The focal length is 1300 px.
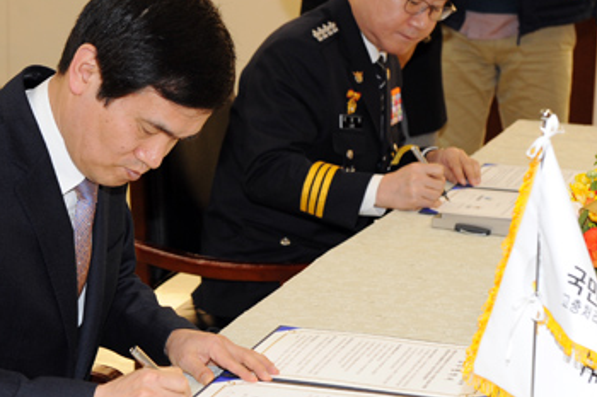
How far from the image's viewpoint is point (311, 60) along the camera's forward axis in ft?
9.17

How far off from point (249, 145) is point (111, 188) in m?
0.80

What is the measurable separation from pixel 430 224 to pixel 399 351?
0.75 metres

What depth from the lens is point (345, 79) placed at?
9.32 ft

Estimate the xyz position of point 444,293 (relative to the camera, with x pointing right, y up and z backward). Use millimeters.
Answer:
(236, -155, -2101)

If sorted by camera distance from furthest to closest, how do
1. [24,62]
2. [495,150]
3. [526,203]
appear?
[24,62] > [495,150] > [526,203]

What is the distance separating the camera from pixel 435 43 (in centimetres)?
380

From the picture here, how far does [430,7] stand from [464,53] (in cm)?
155

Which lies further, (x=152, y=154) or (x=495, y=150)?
(x=495, y=150)

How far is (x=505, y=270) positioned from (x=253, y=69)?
5.05 feet

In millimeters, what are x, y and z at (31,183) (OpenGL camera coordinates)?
(-346, 20, -1701)

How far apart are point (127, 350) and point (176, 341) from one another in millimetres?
224

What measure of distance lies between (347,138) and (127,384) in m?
1.39

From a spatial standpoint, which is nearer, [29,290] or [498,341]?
[498,341]

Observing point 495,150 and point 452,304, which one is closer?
point 452,304

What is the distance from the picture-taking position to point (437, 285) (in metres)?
2.15

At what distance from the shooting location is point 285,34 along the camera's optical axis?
283cm

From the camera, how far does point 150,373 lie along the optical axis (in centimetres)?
156

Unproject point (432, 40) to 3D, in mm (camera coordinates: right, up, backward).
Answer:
(390, 463, -3783)

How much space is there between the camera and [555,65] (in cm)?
423

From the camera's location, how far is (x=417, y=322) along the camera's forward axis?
77.1 inches

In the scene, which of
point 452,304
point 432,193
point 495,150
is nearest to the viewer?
point 452,304

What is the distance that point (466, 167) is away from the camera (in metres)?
2.81
